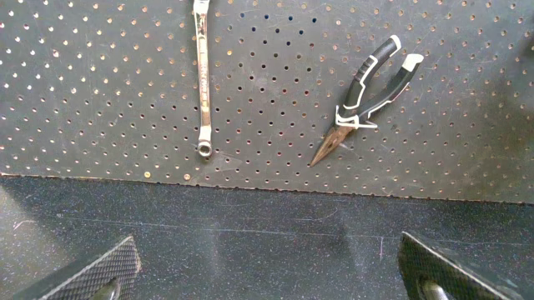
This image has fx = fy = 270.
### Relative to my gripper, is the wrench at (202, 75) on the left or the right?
For the wrench at (202, 75), it's left.

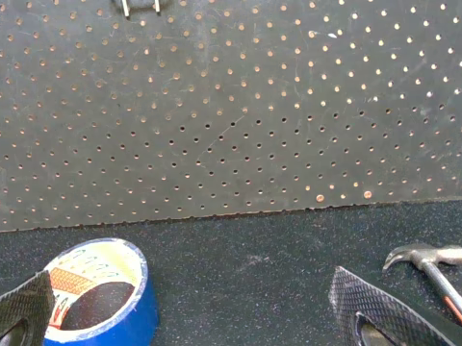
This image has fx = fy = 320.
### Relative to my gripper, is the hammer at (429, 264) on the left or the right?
For the hammer at (429, 264), it's right.

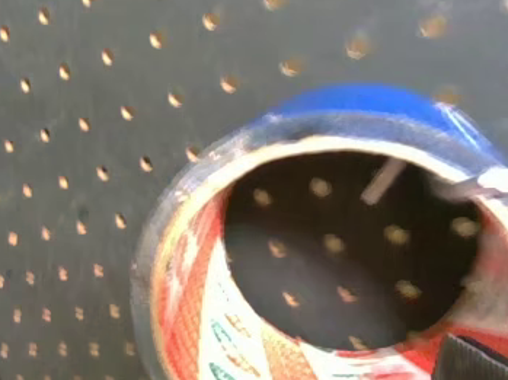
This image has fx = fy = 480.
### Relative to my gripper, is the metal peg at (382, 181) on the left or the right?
For the metal peg at (382, 181), it's right.

